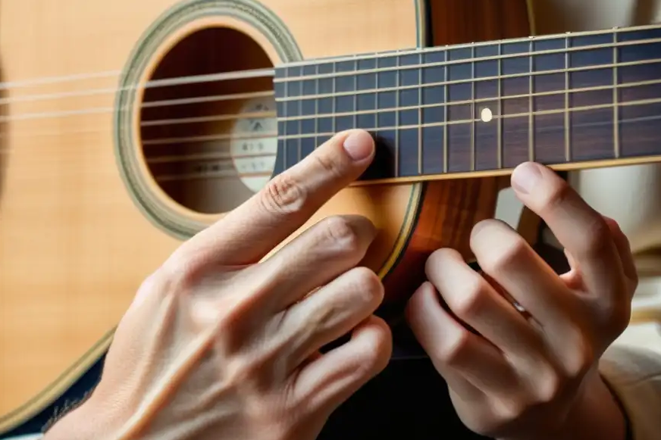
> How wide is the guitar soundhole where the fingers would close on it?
About 100 mm.
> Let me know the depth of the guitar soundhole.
About 616 mm.
